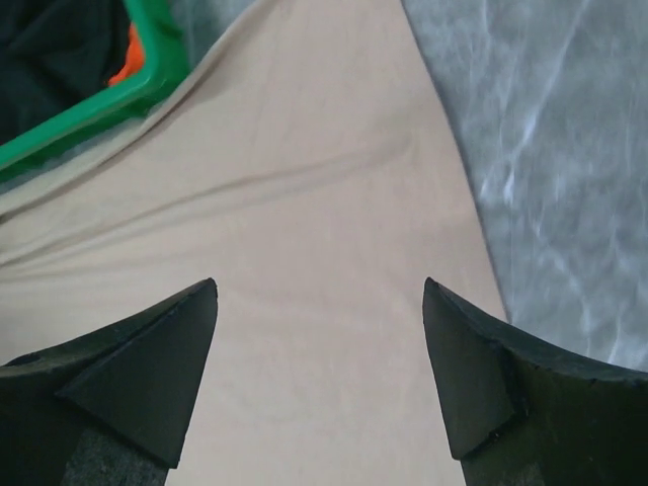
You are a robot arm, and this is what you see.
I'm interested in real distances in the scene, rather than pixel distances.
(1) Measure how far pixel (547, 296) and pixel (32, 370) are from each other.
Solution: 28.8cm
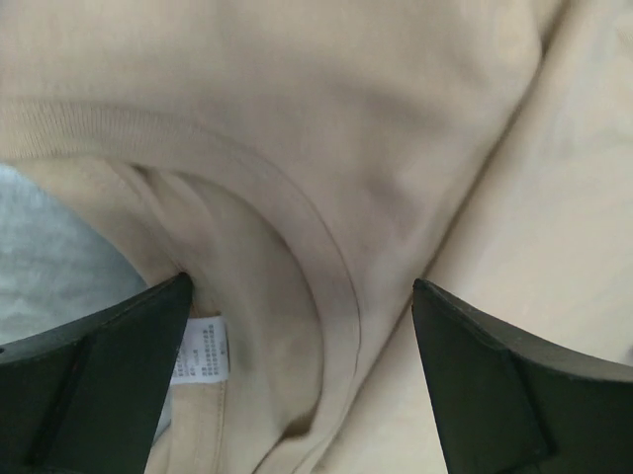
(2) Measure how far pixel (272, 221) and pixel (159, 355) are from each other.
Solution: 6.0cm
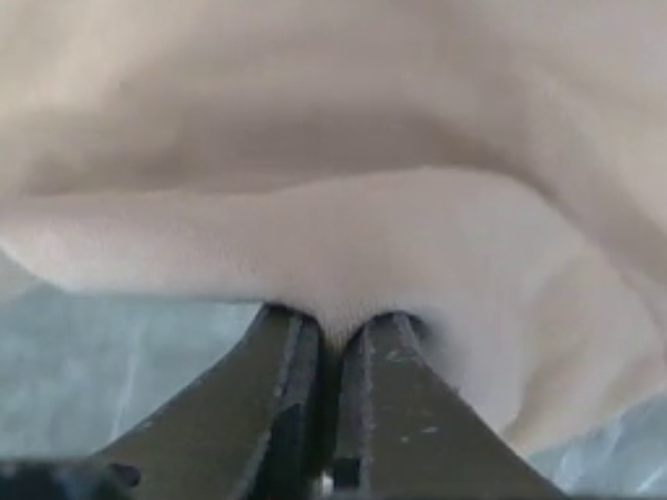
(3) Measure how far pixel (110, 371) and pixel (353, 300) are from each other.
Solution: 19.4cm
